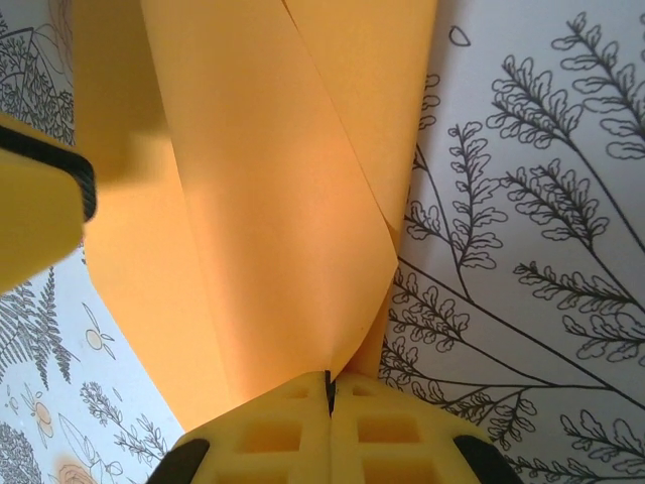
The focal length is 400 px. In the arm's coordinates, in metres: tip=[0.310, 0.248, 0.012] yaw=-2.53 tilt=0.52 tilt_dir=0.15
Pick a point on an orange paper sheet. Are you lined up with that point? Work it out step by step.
Orange paper sheet: at (287, 118)
Where the gripper would land: (334, 387)
Offset right in the image ≈ -0.007 m
Offset up in the image ≈ 0.062 m
Image right, in the arm's axes = (cos(yaw), sin(yaw)) = (cos(-2.53), sin(-2.53)) = (-0.819, -0.574)
Image up, in the arm's axes = (-sin(yaw), cos(yaw)) = (0.574, -0.819)
Move = offset right × image right + offset up × image up = -0.007 × (-0.819, -0.574) + 0.062 × (0.574, -0.819) = (0.041, -0.047) m
Goal = tip + move = (0.310, 0.248) + (0.041, -0.047) = (0.351, 0.201) m
Distance to move = √(0.041² + (-0.047)²) = 0.062 m
Lined up (within 0.02 m)? 0.062 ≥ 0.02, so no
